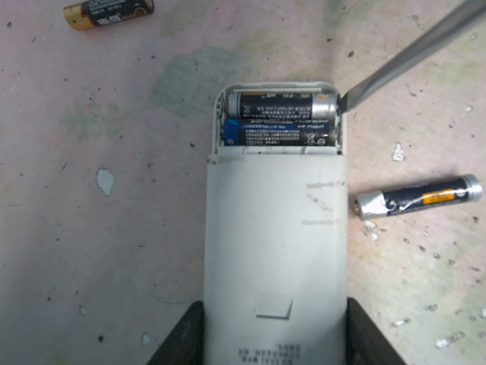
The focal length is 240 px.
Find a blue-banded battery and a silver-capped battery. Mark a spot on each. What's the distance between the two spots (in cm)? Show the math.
Blue-banded battery: at (242, 132), depth ≈ 9.5 cm
Silver-capped battery: at (263, 106), depth ≈ 9.5 cm
Difference across the image ≈ 1.3 cm
Depth difference = 9.5 − 9.5 = 0.0 cm
Distance = √(difference across the image² + depth difference²) = √(1.3² + 0.0²) = 1.3 cm
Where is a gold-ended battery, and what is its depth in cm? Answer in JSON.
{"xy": [127, 5], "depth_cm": 11.4}
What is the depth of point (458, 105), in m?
0.096
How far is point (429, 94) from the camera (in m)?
0.098
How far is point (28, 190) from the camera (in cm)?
12.6
